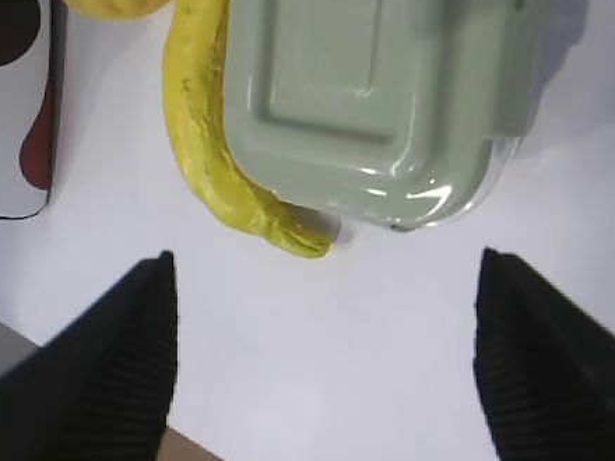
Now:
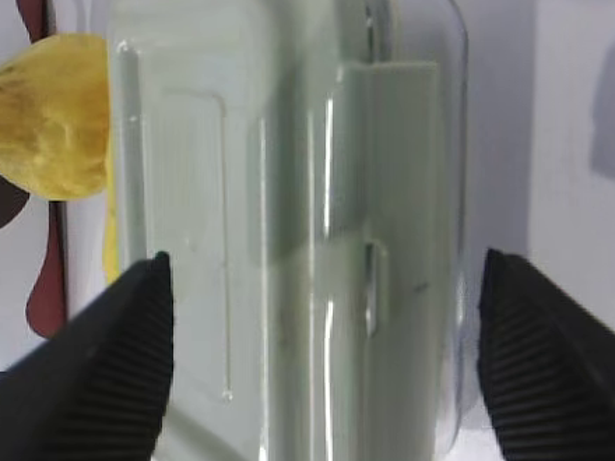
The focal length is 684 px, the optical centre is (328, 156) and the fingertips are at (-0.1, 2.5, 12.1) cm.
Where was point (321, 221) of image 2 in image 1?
out of view
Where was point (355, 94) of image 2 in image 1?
out of view
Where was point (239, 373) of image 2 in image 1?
[385, 67]
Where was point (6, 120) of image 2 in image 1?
out of view
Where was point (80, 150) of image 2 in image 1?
out of view
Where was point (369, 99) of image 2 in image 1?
out of view
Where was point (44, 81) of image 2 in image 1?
out of view
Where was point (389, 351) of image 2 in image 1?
[529, 24]
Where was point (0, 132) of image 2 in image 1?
out of view
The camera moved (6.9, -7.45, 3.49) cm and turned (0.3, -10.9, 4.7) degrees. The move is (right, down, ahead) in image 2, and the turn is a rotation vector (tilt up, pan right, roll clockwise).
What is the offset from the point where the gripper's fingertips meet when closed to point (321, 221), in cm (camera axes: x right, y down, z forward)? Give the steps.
Same point in image 1: out of view, so can't triangulate
Depth ≈ 12.5 cm
Right of the camera = (x − centre x) × depth ÷ focal length = (321 − 328) × 12.5 ÷ 684 = -0.1 cm
Down from the camera = (y − centre y) × depth ÷ focal length = (221 − 156) × 12.5 ÷ 684 = 1.2 cm
From the fingertips = (right, down, depth) − fingertips = (-0.1, 1.2, 12.5) − (-0.1, 2.5, 12.1) = (0.0, -1.3, 0.4) cm
If I closed now, would that point be between the fingertips? maybe
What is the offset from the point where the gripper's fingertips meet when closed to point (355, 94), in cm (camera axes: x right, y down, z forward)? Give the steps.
Same point in image 1: out of view, so can't triangulate
Depth ≈ 11.9 cm
Right of the camera = (x − centre x) × depth ÷ focal length = (355 − 328) × 11.9 ÷ 684 = 0.5 cm
Down from the camera = (y − centre y) × depth ÷ focal length = (94 − 156) × 11.9 ÷ 684 = -1.1 cm
From the fingertips = (right, down, depth) − fingertips = (0.5, -1.1, 11.9) − (-0.1, 2.5, 12.1) = (0.6, -3.6, -0.2) cm
If I closed now, would that point be between the fingertips? no
